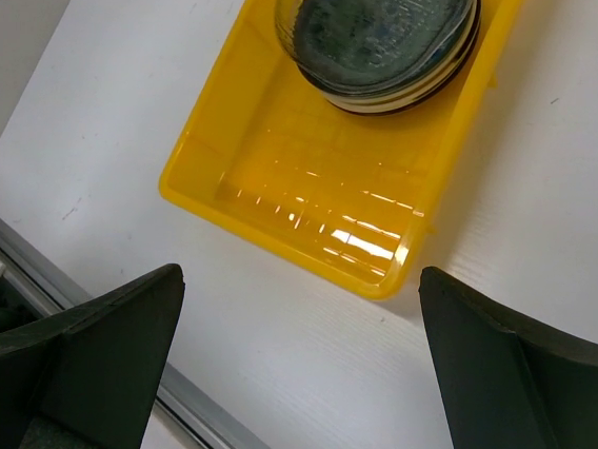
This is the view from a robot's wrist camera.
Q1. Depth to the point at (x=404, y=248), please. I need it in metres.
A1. ~0.265 metres

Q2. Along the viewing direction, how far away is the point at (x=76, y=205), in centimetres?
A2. ~54.5 centimetres

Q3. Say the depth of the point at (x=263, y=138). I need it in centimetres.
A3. ~41.9 centimetres

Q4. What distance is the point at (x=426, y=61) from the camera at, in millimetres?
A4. ~305 millimetres

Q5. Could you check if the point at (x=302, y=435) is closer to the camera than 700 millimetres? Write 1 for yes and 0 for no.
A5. 1

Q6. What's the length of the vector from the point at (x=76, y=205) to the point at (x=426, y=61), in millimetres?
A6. ~464 millimetres

